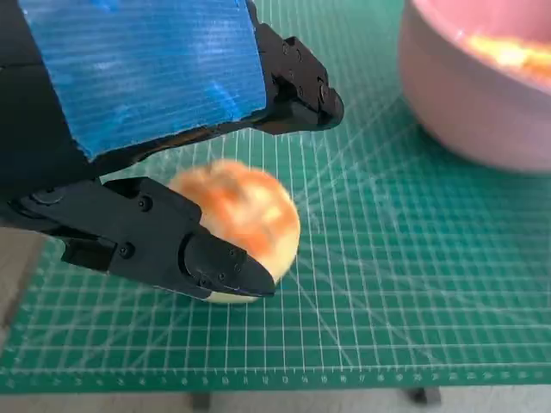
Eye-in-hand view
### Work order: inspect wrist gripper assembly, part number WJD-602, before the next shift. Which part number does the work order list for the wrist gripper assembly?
WJD-602

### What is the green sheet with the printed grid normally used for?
It is a cutting mat, used to protect a work surface while cutting materials.

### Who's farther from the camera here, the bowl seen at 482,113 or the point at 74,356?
bowl seen at 482,113

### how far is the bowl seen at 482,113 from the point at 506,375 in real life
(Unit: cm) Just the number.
14.1

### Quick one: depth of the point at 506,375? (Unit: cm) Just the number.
17.3

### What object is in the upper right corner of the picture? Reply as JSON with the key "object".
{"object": "pink bowl"}

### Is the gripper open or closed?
The gripper is open.

